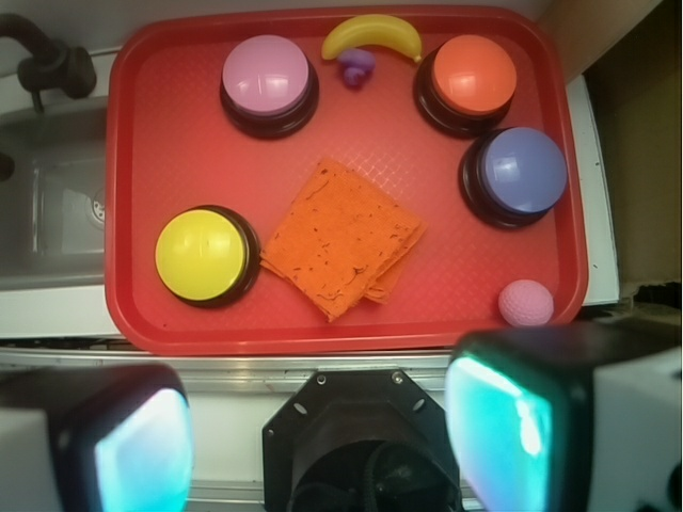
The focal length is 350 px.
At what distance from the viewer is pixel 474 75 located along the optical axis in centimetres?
29.3

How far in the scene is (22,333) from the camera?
1.059ft

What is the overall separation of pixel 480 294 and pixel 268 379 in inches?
8.20

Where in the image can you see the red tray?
(127, 192)

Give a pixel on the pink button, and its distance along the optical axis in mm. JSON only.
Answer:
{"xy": [267, 77], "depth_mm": 292}

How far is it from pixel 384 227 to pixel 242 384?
189 mm

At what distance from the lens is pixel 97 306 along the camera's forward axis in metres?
0.326

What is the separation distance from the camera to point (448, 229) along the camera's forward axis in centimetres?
32.3

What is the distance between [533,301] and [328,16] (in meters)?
0.317

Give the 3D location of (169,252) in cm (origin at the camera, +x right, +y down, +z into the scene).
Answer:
(-12.6, -0.7, 28.4)

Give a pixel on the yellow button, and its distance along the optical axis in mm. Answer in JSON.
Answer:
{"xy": [202, 253], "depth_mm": 285}

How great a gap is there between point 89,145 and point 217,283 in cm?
20.9

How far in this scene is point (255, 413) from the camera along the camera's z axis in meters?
0.315

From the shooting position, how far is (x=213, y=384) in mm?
315

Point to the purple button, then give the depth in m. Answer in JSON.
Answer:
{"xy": [522, 170], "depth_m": 0.294}

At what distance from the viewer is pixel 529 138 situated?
0.969 ft

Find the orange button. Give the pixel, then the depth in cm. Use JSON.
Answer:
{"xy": [475, 75], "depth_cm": 29.3}

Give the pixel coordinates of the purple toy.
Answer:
(355, 68)

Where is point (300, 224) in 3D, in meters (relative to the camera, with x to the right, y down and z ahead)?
(-0.021, -0.032, 0.313)

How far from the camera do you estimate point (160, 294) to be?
1.032 ft
